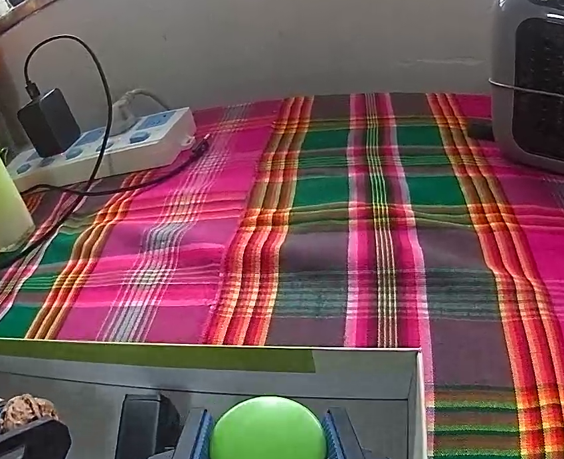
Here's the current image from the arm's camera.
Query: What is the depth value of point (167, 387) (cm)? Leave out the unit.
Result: 16.7
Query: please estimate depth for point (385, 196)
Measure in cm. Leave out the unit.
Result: 25.8
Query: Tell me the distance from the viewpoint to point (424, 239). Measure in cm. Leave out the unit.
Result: 21.9
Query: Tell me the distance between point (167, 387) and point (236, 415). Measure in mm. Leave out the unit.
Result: 72
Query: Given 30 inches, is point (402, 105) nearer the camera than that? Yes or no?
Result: yes
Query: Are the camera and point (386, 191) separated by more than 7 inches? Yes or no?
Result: yes
